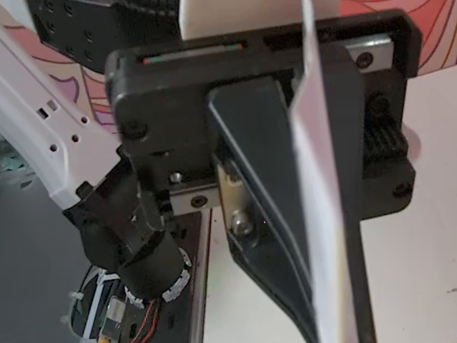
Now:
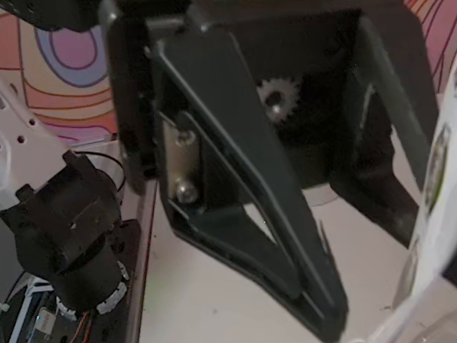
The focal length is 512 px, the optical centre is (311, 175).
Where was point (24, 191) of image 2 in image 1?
[84, 188]
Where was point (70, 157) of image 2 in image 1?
[125, 151]
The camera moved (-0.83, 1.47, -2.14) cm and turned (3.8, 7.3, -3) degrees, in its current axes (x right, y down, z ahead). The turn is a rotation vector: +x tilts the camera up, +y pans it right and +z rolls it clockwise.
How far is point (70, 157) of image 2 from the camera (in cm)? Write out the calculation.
In image 1: (125, 151)
Lens distortion: small
Without the rotation = (125, 151) rotated by (-3.8, -7.3, 3) degrees = (48, 173)
Shift in x = 48 − 70 = -22 px
Pixels from centre = 48 − 311 = -263 px
Depth = (focal length × move right − pixels from centre × move ahead) / shift = (512 × (-0.83) − (-263) × (-2.14)) / (-22) = (-424.96 − 562.82) / (-22) = -987.78 / (-22) = 44.9 cm
